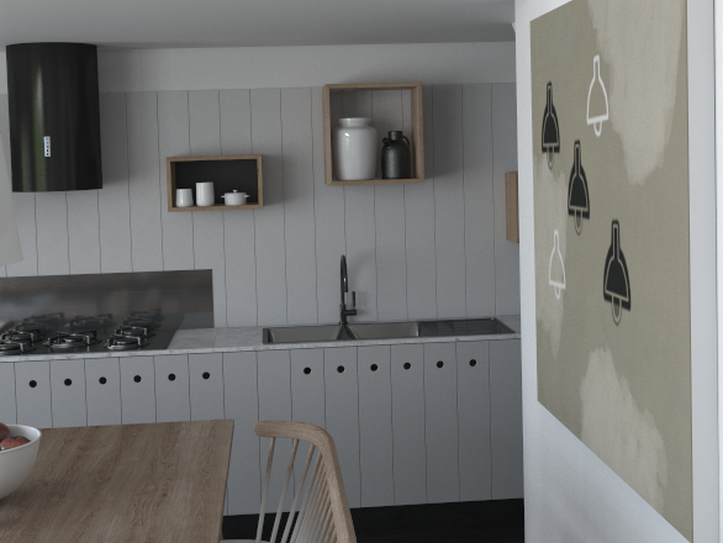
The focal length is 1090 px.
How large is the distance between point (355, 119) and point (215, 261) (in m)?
1.01

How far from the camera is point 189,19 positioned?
420 centimetres

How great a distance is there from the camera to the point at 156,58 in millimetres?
5354

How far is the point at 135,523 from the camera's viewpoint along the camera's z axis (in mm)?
2648

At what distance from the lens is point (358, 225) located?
552cm

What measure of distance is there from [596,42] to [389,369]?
2555 mm

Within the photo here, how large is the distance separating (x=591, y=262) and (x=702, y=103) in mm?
775

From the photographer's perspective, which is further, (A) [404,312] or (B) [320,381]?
(A) [404,312]

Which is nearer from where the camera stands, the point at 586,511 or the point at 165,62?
the point at 586,511

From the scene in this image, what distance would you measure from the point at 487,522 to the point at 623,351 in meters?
2.69

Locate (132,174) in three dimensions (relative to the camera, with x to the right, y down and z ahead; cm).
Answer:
(-114, -48, 540)

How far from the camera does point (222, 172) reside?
5429 mm

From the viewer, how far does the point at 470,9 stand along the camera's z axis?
163 inches

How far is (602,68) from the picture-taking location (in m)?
2.70

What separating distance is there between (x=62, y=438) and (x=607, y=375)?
1.72 metres

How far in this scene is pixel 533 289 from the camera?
3781 millimetres

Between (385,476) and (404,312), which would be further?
(404,312)

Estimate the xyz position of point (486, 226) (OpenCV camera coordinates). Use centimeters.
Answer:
(64, -23, 558)

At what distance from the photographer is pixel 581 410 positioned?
9.98 ft

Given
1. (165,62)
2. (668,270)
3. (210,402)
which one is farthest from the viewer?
(165,62)

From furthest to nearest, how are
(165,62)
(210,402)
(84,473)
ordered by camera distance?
(165,62)
(210,402)
(84,473)

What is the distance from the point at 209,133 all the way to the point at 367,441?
1.70 meters

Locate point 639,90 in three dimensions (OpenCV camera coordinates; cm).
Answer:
(63, -41, 244)
